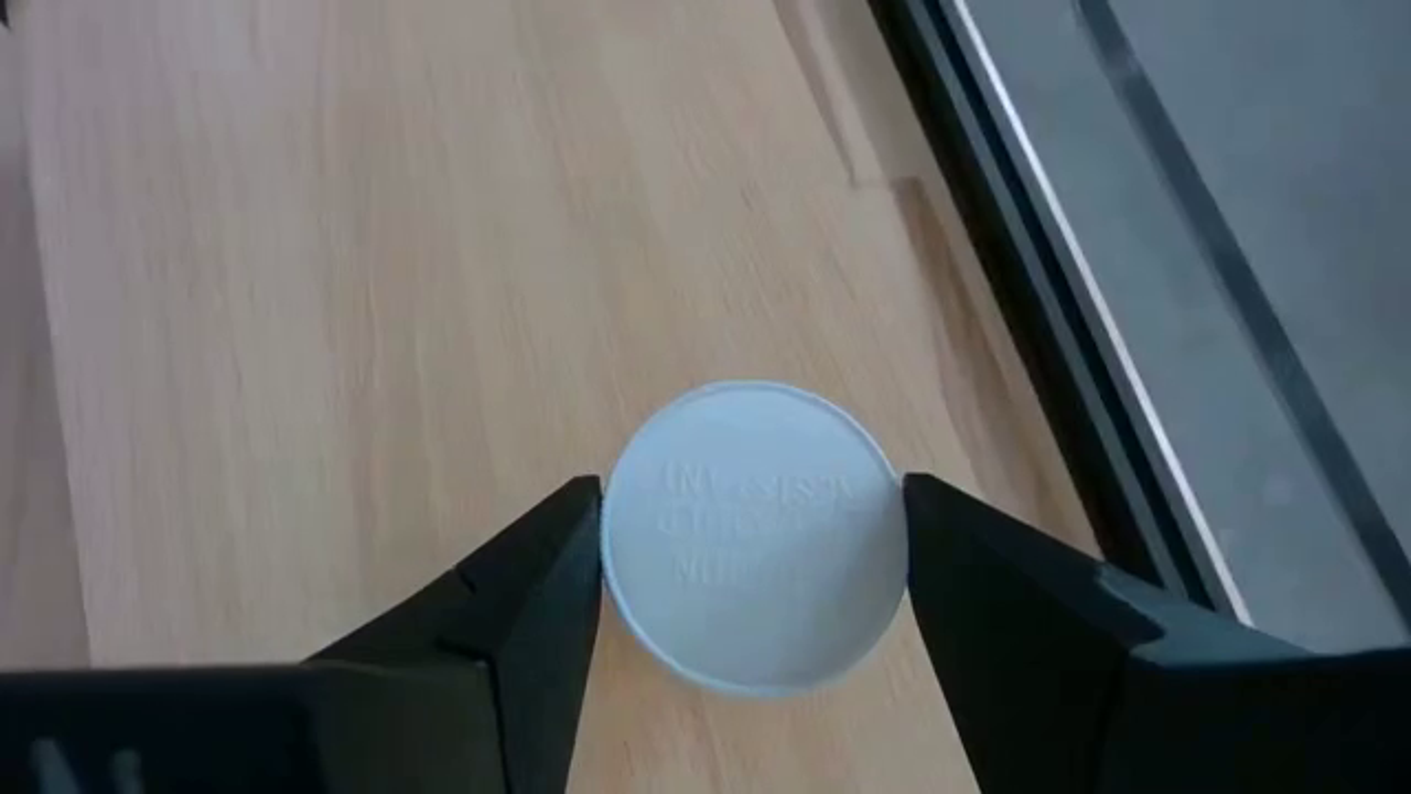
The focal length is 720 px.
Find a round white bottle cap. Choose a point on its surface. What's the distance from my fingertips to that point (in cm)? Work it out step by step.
Where the fingertips would meet: at (772, 513), depth ≈ 10.9 cm
Round white bottle cap: at (752, 506), depth ≈ 9.8 cm
Ahead = object depth - fingertip depth = 9.8 - 10.9 = -1.1 cm
Right of the fingertips ≈ -0.4 cm
Down from the fingertips ≈ -0.3 cm
Distance = sqrt(ahead^2 + right^2 + down^2) = sqrt((-1.1)^2 + (-0.4)^2 + (-0.3)^2) = 1.2 cm
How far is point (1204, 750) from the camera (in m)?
0.05
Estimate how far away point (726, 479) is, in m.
0.10
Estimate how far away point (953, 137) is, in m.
0.25
